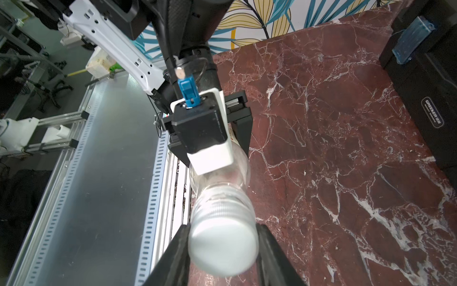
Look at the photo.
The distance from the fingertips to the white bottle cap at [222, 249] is 0.6 inches.
